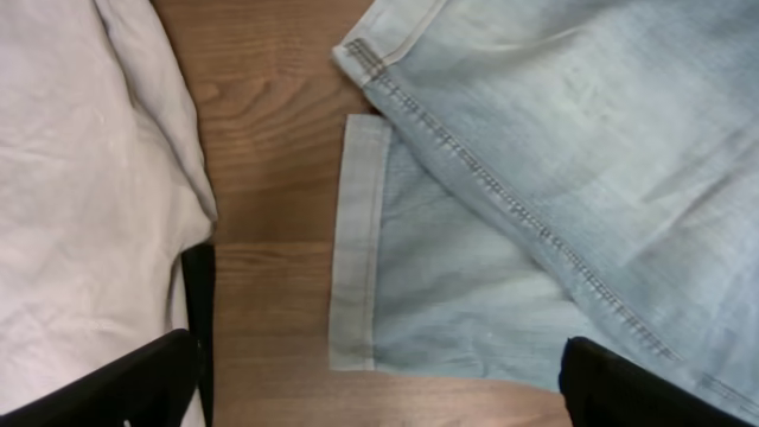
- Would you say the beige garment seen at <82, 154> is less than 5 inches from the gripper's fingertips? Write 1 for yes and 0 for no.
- 0
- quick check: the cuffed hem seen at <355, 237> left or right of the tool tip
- left
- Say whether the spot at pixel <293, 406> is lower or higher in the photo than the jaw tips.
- lower
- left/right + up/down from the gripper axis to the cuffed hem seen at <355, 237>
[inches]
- 0.8 inches to the left / 3.0 inches down
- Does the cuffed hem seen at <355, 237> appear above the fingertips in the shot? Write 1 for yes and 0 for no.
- 1
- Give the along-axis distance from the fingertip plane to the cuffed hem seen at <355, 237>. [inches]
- approx. 7.6 inches
